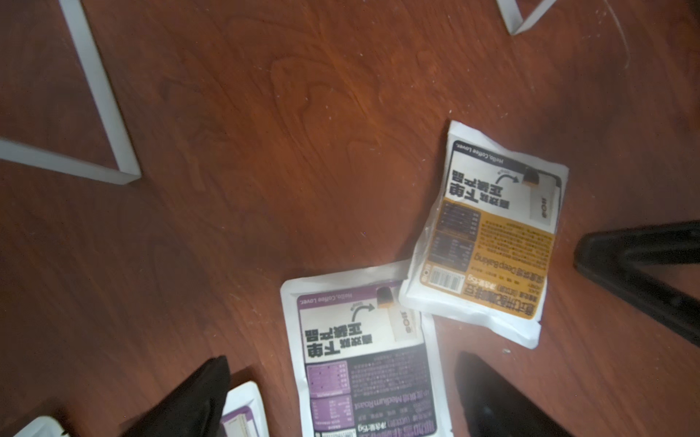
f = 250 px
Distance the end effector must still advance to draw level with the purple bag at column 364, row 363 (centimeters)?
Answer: 4.5
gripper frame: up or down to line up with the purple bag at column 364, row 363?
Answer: down
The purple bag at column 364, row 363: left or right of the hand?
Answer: right
